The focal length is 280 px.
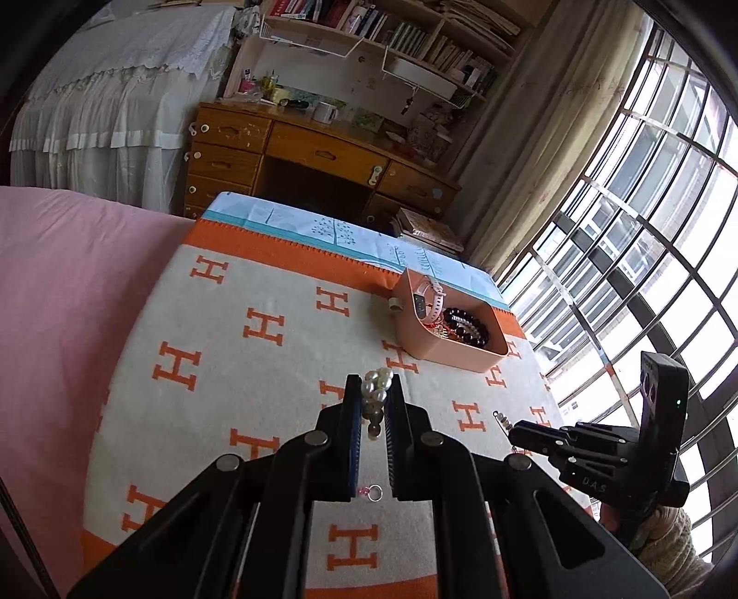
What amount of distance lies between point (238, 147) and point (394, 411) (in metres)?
1.216

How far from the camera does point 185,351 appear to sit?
24.4 cm

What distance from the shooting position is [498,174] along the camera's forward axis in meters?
0.942

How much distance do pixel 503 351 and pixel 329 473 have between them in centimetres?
40.7

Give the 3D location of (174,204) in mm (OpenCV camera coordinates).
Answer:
(-965, -541, 1101)

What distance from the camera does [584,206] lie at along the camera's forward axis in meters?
0.795

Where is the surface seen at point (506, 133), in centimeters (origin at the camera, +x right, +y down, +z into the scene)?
(58.3, -74.8, 90.7)

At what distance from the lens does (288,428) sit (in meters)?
0.241

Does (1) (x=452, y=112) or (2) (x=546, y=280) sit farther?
(1) (x=452, y=112)

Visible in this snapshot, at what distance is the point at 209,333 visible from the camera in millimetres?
271

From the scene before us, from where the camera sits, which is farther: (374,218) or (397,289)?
(374,218)

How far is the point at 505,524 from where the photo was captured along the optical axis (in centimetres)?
4.9

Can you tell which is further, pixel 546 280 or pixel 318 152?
pixel 318 152

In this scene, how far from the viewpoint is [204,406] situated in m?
0.218

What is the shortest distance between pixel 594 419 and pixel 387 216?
112.7 centimetres

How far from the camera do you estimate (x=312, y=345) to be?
1.051 feet

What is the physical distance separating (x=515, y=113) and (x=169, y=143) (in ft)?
4.805
